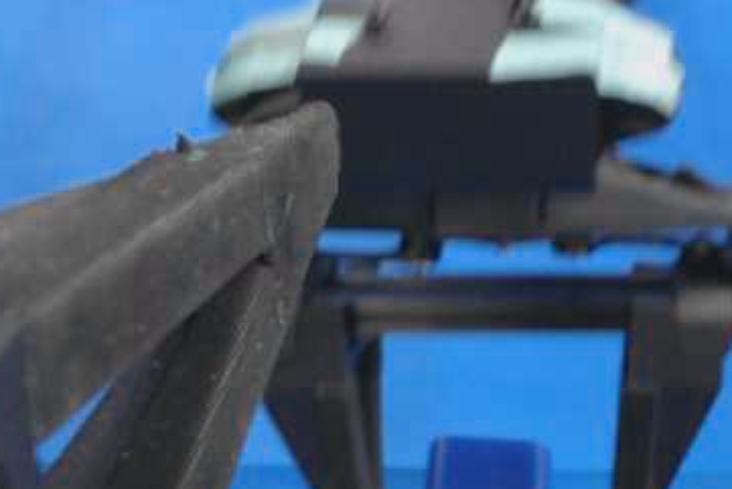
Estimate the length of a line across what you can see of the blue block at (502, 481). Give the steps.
True span ≈ 3.8 cm
Endpoints: (429, 479), (549, 483)
Apparent span = √((549 - 429)² + (483 - 479)²) = 120 px
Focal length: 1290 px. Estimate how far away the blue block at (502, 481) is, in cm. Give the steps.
Depth = focal length × true span / apparent span = 1290 × 3.8 / 120 = 40.9 cm
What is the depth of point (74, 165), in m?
0.53
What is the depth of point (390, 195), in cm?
27.1
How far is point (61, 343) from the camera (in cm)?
9.3
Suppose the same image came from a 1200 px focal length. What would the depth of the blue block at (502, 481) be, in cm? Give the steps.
Depth = focal length × true span / apparent span = 1200 × 3.8 / 120 = 38.0 cm
